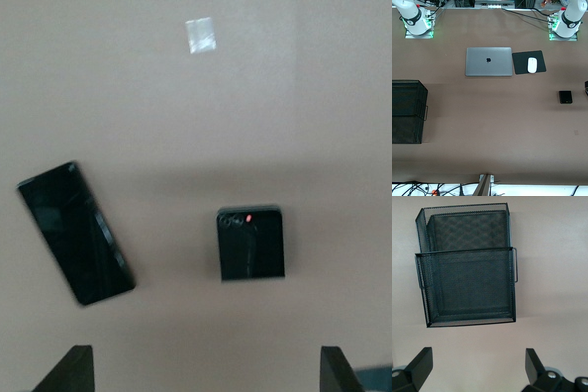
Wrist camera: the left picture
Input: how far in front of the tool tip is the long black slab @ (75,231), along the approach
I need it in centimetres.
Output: 25.7 cm
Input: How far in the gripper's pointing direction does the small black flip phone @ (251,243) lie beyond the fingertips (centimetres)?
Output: 25.3 cm
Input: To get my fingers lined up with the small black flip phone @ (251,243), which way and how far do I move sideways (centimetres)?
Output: Right 3.2 cm
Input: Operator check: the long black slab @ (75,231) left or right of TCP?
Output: Left
